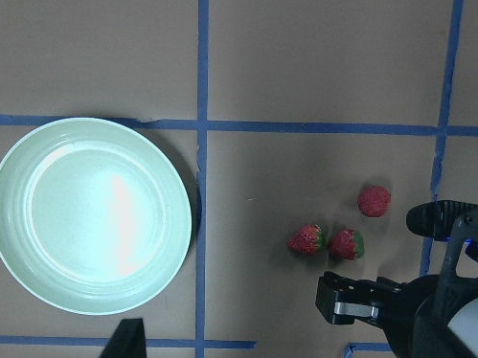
| nearer jaws the plate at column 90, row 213 vs the strawberry at column 307, row 240 | strawberry |
